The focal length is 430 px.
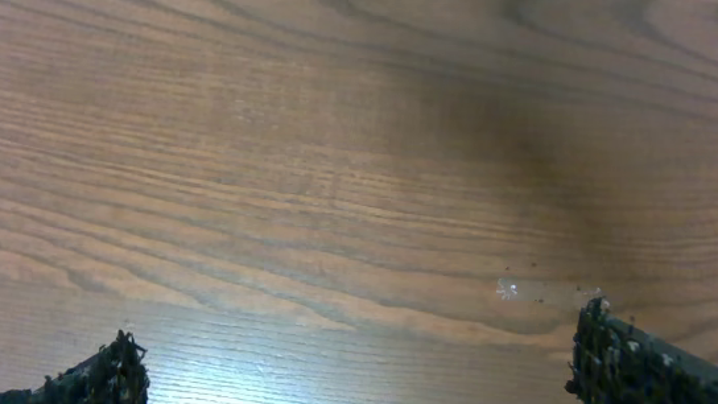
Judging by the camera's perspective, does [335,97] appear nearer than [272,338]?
No

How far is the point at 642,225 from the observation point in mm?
323

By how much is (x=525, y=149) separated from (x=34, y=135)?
0.364 m

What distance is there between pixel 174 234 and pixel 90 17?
17.9cm

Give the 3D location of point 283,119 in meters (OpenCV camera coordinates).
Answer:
(-0.057, -0.061, 0.317)

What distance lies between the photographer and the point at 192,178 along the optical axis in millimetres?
308

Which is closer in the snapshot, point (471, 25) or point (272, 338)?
point (272, 338)

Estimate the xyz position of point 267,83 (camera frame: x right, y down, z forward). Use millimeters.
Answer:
(-69, -88, 319)

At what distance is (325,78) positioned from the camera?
32.2cm

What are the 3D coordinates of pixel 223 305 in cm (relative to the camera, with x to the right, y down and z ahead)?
(-9.6, 7.4, 29.9)

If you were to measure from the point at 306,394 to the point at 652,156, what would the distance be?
1.020 feet

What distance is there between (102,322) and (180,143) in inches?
5.47

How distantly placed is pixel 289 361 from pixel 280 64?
217 millimetres

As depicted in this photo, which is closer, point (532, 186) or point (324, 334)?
point (324, 334)

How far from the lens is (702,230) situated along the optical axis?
1.068 ft

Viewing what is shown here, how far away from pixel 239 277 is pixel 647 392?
26.7cm

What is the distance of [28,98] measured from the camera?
1.011 ft

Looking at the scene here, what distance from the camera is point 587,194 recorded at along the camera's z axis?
32.3 centimetres

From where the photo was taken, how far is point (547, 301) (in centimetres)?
31.2

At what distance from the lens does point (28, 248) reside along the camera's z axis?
0.296 metres

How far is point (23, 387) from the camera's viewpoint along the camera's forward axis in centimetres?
28.5
